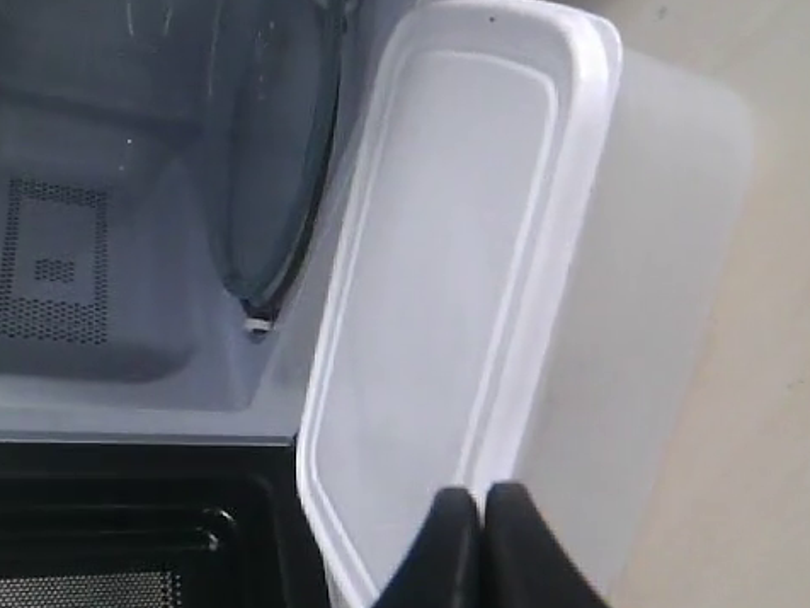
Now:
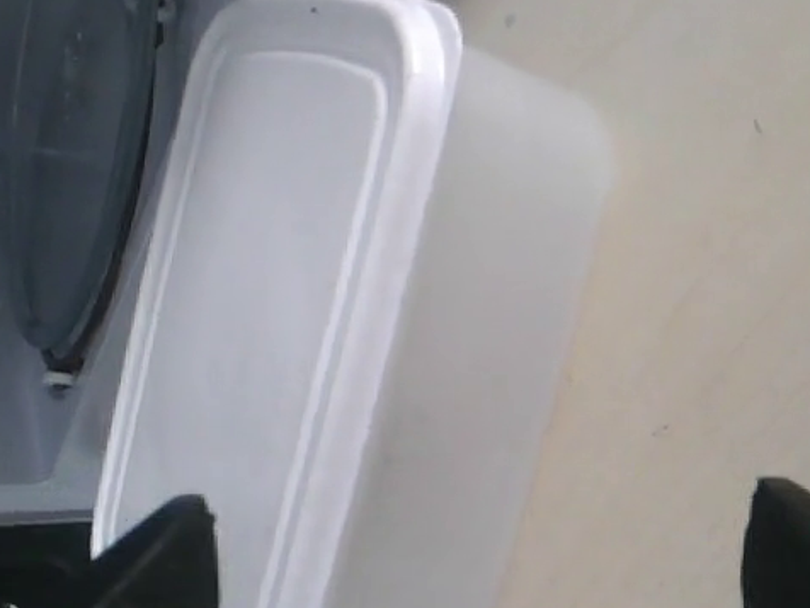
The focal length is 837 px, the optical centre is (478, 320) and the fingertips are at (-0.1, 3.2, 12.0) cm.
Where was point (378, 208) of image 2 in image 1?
[549, 192]
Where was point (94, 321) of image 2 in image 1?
[290, 275]
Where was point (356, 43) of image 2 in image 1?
[529, 49]
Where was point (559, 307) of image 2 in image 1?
[704, 274]
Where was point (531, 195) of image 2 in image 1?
[681, 176]
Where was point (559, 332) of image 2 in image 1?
[704, 296]
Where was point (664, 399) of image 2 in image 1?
[798, 356]
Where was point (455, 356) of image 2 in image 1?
[612, 316]
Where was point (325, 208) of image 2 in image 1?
[501, 190]
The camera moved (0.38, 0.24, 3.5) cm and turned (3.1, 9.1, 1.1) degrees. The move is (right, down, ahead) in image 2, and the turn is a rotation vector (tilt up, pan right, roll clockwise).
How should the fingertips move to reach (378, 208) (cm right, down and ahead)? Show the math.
Same point in image 1: (549, 192)
Lens distortion: small
Corrected for the turn = (549, 192) rotated by (-3.1, -9.1, -1.1) degrees = (414, 238)
Disparity in x = 414 - 378 = 36 px
Pixels from centre = 414 - 478 = -64 px
Depth = (focal length · move right - pixels from centre · move ahead) / disparity = (837 · 0.38 - (-64) · 3.5) / 36 = (318.06 - (-224)) / 36 = 542.06 / 36 = 15.1 cm
Right of the camera = (x - centre x) · depth / focal length = (378 - 478) · 15.1 / 837 = -1.8 cm
Down from the camera = (y - centre y) · depth / focal length = (208 - 320) · 15.1 / 837 = -2.0 cm
From the fingertips = (right, down, depth) - fingertips = (-1.8, -2.0, 15.1) - (-0.1, 3.2, 12.0) = (-1.7, -5.2, 3.1) cm
If I closed now, would that point be between the fingertips? no
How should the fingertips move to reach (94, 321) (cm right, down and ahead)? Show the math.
Same point in image 1: (290, 275)
Lens distortion: too large to triangulate
Estimated depth ≈ 33.1 cm
Right of the camera = (x - centre x) · depth / focal length = (94 - 478) · 33.1 / 837 = -15.2 cm
Down from the camera = (y - centre y) · depth / focal length = (321 - 320) · 33.1 / 837 = 0.0 cm
From the fingertips = (right, down, depth) - fingertips = (-15.2, 0.0, 33.1) - (-0.1, 3.2, 12.0) = (-15.1, -3.2, 21.1) cm
If I closed now, would that point be between the fingertips? no
